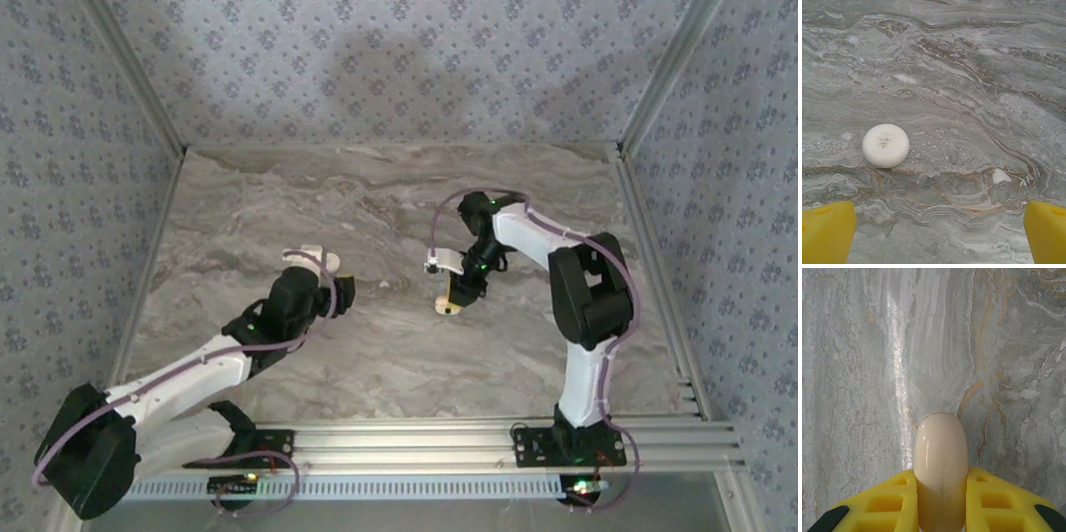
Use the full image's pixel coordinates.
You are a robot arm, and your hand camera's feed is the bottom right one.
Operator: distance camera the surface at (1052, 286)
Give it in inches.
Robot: 4.4 in
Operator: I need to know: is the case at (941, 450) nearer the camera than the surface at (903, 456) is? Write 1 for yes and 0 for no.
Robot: 1
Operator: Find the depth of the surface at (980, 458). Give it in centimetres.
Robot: 12.7 cm
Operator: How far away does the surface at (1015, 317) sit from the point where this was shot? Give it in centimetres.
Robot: 11.8 cm
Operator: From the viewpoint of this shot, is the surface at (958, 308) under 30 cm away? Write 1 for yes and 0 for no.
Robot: 1
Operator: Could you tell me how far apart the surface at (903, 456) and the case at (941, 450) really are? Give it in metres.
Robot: 0.071 m
